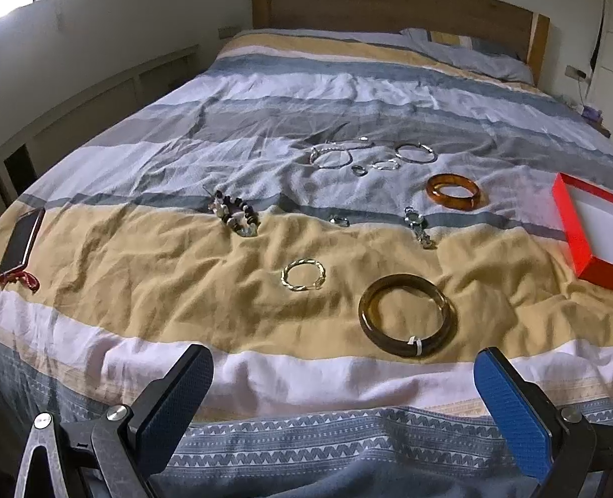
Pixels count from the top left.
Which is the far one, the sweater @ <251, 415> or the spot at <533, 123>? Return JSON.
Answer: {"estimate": null}
The spot at <250, 239> and the spot at <371, 307>: which one is nearer to the camera? Return JSON.
Answer: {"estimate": "spot at <371, 307>"}
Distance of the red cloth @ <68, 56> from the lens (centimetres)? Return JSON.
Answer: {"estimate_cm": null}
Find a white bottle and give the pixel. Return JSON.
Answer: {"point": null}
Check whether the camera can see a bed. Return JSON.
Answer: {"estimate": true}
